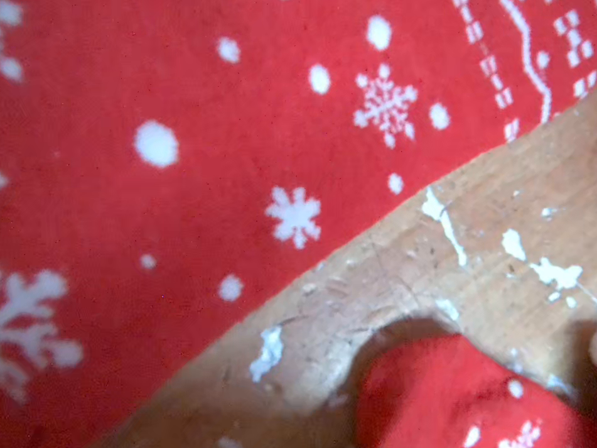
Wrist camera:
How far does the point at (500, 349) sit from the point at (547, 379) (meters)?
Approximately 0.021m.
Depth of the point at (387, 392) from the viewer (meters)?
Approximately 0.096m.
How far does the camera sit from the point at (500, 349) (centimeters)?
Approximately 10.9cm.
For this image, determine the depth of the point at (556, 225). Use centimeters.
Approximately 11.5cm.
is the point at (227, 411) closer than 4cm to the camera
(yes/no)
No.
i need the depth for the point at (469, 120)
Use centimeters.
Approximately 10.1cm.
